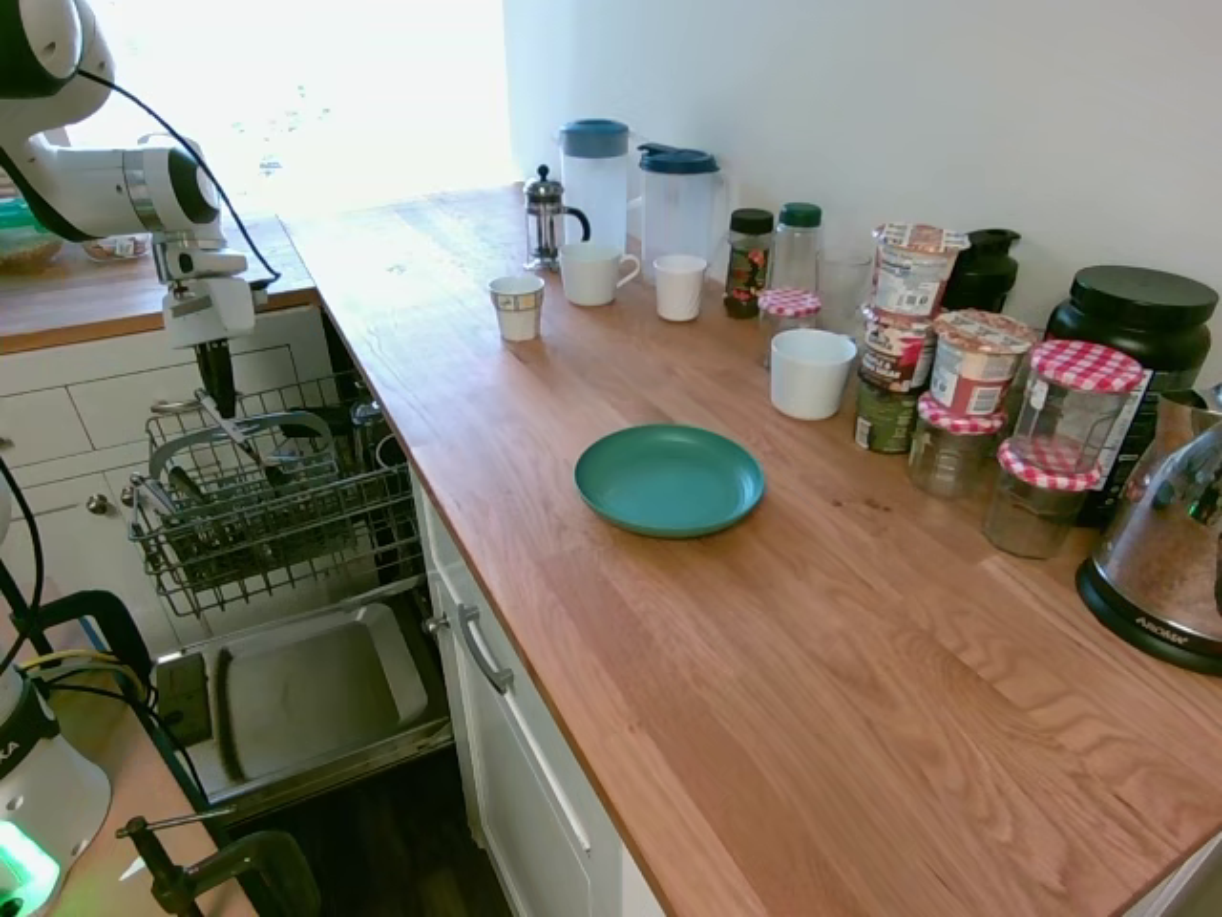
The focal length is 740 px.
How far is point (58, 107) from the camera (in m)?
0.640
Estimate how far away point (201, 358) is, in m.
0.977
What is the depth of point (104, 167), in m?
0.810
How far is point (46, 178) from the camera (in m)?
0.771
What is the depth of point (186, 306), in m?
0.965
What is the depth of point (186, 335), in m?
0.977
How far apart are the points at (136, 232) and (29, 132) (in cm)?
18.2
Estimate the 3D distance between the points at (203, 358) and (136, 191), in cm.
22.5
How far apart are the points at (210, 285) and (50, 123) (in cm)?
24.3
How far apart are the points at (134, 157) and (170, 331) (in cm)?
26.1
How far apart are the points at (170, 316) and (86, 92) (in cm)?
40.9
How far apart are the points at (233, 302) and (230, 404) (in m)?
0.149
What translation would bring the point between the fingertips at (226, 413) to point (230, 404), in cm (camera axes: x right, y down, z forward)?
0.9, -1.2, -0.8
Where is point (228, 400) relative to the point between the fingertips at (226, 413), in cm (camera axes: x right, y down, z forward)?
0.8, -1.7, -1.1
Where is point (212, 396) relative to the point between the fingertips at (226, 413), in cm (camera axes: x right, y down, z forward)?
-1.3, -2.2, -1.0
